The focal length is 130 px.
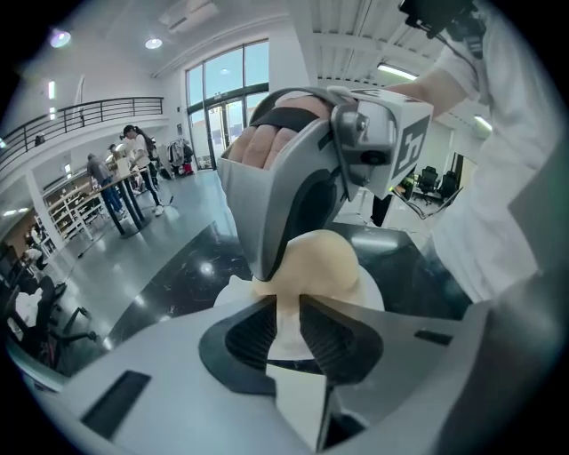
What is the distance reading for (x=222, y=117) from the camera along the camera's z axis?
3425mm

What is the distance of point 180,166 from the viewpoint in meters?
4.13

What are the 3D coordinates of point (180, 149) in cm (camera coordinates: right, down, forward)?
(-394.6, -289.9, 374.1)

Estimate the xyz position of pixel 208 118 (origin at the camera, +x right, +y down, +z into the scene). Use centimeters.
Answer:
(-271.0, -379.5, 346.1)

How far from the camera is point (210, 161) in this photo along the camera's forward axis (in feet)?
14.56

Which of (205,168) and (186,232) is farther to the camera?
(205,168)

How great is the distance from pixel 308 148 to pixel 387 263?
0.815 ft

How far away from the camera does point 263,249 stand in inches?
3.97

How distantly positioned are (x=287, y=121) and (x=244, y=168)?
4.9 centimetres

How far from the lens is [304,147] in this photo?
3.11 inches

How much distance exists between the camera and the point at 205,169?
183.72 inches

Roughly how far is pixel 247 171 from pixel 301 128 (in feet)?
0.16

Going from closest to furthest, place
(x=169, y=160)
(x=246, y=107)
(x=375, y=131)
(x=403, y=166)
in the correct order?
(x=375, y=131) < (x=403, y=166) < (x=246, y=107) < (x=169, y=160)

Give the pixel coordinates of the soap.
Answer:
(321,262)

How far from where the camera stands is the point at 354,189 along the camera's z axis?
13.8 cm

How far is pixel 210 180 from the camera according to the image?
3.54 metres

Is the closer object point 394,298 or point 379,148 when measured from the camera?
point 379,148
